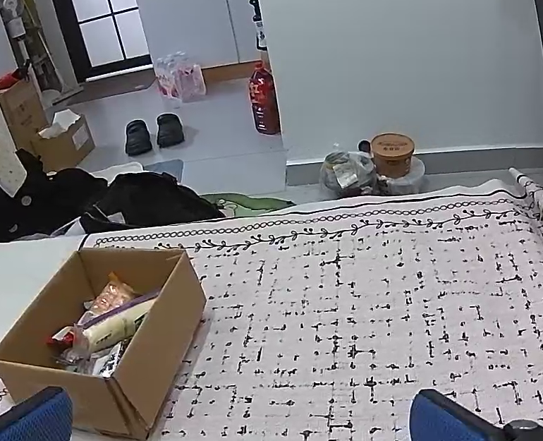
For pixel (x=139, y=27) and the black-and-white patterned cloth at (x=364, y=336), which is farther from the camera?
pixel (x=139, y=27)

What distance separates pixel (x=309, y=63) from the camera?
roughly 158.4 cm

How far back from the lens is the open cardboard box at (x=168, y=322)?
roughly 52.5 cm

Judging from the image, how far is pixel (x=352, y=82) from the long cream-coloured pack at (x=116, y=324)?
roughly 126.5 cm

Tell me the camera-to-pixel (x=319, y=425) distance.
roughly 45.7 cm

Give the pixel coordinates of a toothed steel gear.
not found

